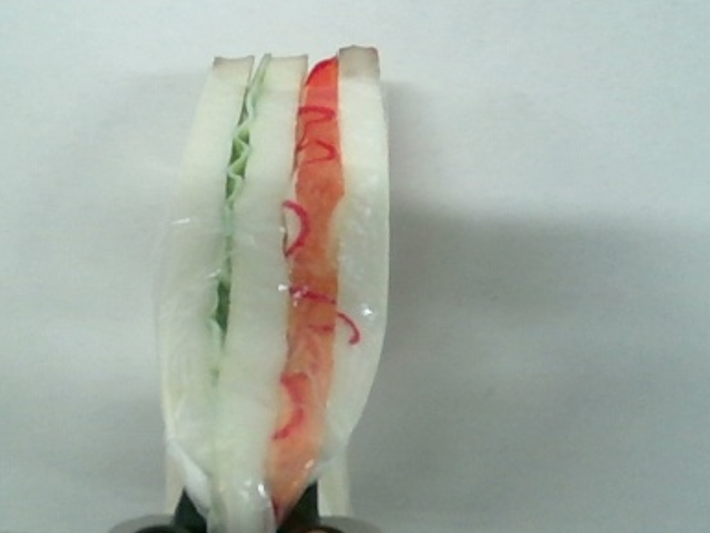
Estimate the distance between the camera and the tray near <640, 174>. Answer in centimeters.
24.5
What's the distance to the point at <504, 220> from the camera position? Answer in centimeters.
24.5
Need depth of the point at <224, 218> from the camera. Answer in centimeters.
15.0
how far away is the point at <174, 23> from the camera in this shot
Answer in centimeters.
22.6
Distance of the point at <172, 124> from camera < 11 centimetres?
nope
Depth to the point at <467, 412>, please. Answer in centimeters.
26.3
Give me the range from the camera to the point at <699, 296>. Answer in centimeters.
25.8
